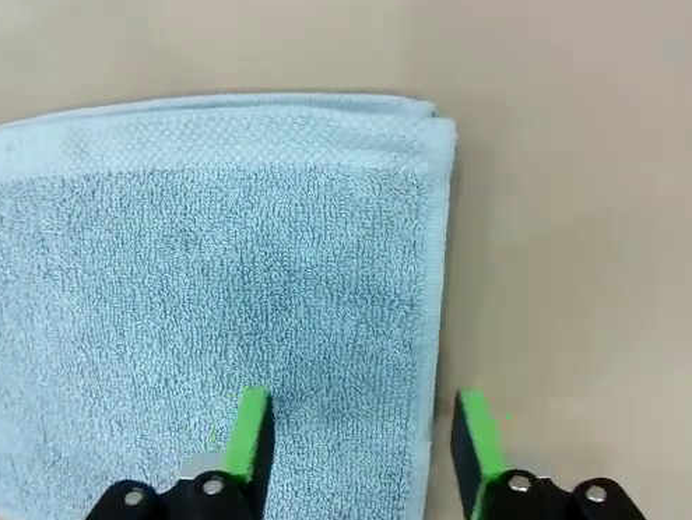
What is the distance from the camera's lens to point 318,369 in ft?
0.53

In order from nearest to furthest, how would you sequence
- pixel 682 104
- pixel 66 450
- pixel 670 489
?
pixel 682 104 → pixel 670 489 → pixel 66 450

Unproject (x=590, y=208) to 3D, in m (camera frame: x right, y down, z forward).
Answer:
(0.075, -0.016, 0.143)

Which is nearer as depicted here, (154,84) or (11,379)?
(154,84)

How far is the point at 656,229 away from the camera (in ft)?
0.46

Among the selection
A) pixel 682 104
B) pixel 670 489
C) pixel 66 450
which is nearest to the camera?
pixel 682 104

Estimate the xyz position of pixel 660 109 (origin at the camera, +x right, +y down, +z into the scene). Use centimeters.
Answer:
(9.9, -4.8, 13.4)

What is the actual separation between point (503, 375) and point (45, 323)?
0.551 ft

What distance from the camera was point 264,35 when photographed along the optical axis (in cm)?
14.3

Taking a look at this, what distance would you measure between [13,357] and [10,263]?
41mm

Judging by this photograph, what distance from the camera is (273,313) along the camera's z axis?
0.519 feet

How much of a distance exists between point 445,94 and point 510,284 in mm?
61

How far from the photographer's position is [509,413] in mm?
159

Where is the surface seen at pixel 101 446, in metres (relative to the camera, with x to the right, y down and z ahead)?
(-0.100, 0.075, 0.180)

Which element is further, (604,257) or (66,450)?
(66,450)

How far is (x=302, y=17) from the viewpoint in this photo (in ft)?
0.46

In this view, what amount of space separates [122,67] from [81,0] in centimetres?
3.4

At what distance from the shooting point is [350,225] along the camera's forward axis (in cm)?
15.1

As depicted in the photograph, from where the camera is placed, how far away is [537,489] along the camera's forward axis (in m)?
0.09

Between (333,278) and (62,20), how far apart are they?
0.441 ft

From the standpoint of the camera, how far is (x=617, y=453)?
0.16 metres

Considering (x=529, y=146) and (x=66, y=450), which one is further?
(x=66, y=450)

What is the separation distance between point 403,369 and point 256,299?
5.1 centimetres
